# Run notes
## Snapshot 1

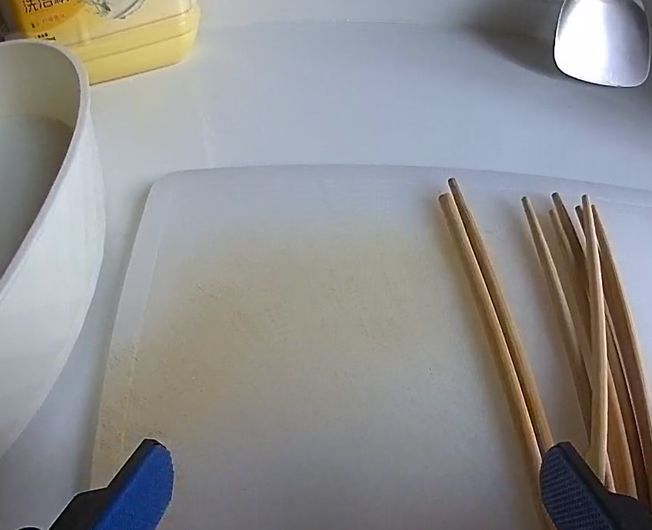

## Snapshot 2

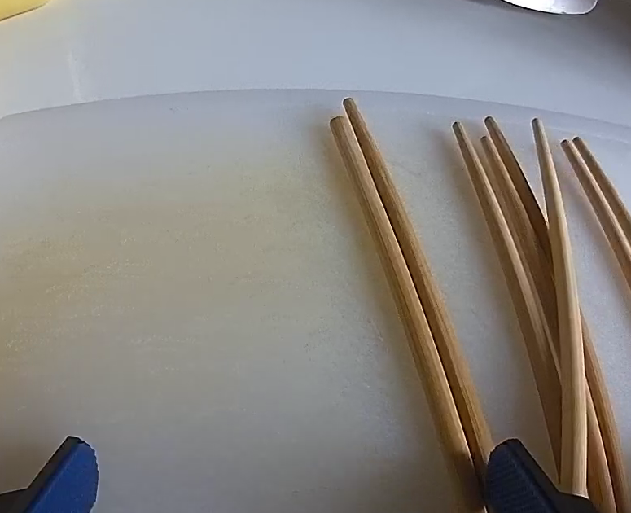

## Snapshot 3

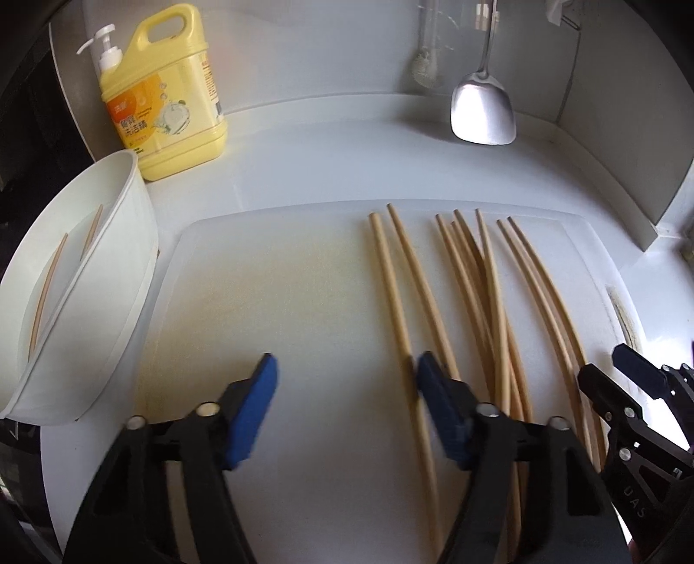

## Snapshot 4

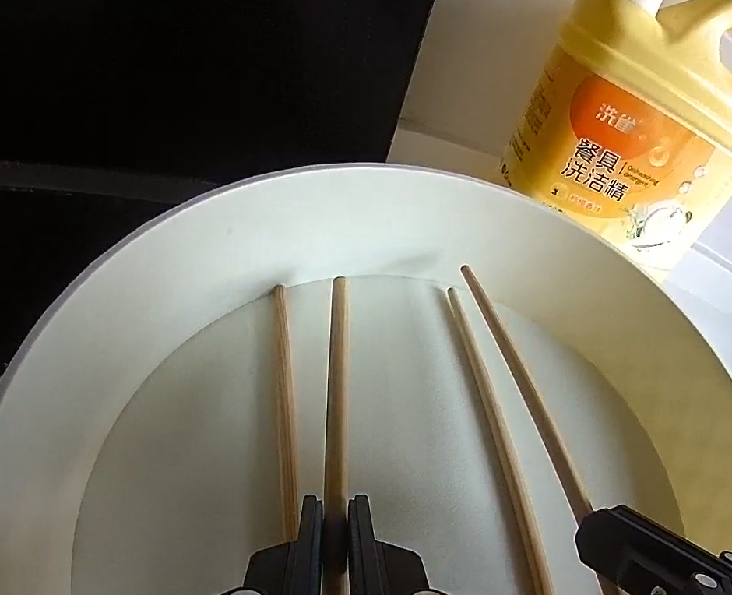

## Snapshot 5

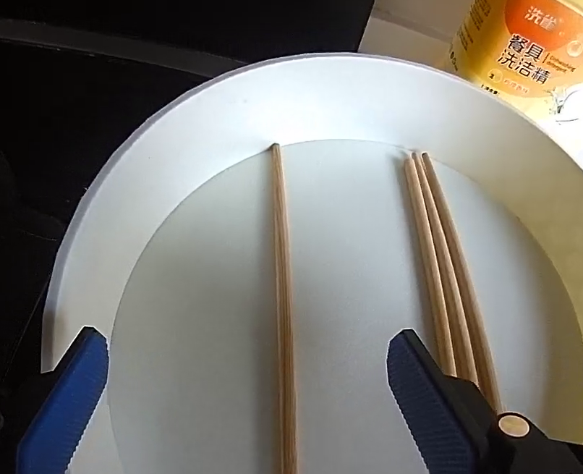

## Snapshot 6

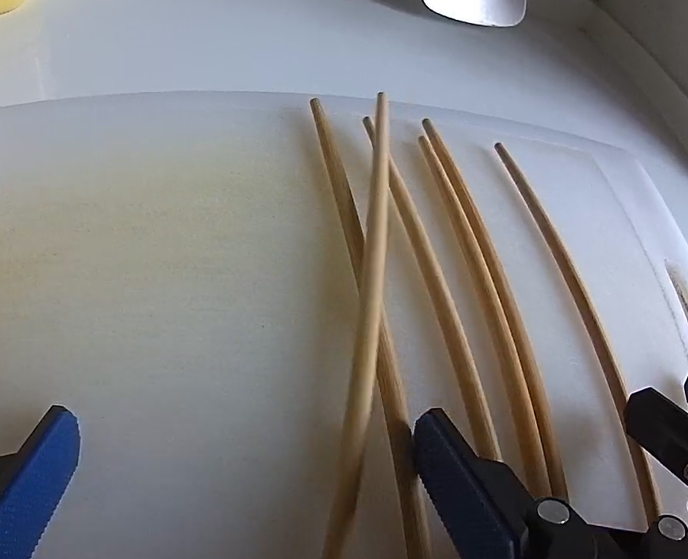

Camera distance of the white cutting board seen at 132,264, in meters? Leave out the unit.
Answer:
0.137
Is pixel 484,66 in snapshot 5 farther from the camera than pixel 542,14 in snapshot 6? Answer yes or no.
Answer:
no
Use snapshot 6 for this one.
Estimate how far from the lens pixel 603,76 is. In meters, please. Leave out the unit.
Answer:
0.365
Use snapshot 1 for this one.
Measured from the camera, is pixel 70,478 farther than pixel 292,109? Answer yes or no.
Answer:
no
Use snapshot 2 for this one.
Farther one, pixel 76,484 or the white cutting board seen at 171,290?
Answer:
white cutting board seen at 171,290
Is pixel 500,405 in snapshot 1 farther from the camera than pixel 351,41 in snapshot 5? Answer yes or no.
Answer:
no
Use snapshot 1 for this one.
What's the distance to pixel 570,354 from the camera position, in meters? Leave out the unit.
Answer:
0.183
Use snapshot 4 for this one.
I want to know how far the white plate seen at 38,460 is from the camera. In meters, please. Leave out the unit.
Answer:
0.106
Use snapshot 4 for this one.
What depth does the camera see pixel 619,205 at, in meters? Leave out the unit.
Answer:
0.236
